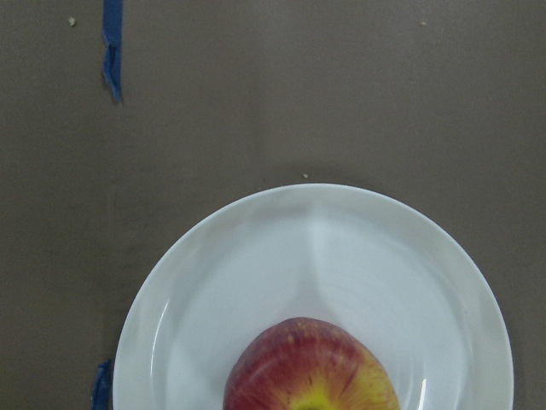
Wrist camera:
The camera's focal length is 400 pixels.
**Next, the distance between pixel (369, 386) and pixel (81, 311).
A) 0.061 m
B) 0.141 m
C) 0.093 m
D) 0.041 m**
B

**Range to pixel (72, 18)?
A) 0.106 m
B) 0.199 m**
B

**What's the camera's distance to pixel (403, 207)?
A) 0.392 m
B) 0.824 m
C) 0.187 m
D) 1.732 m**
C

**Given pixel (369, 386) and pixel (81, 311), return the one closer to the camera.
A) pixel (369, 386)
B) pixel (81, 311)**
A

**Guess how far pixel (359, 110) is from the lens.
A) 0.032 m
B) 0.205 m
C) 0.060 m
D) 0.110 m**
B

**In this image, is pixel (51, 79) over 0.08 m away from the camera?
A) Yes
B) No**
A

**depth of pixel (475, 235)
A) 0.755 m
B) 0.207 m
C) 0.395 m
D) 0.108 m**
B

**Pixel (359, 110) from pixel (403, 207), distance?
A) 0.028 m
B) 0.056 m**
B

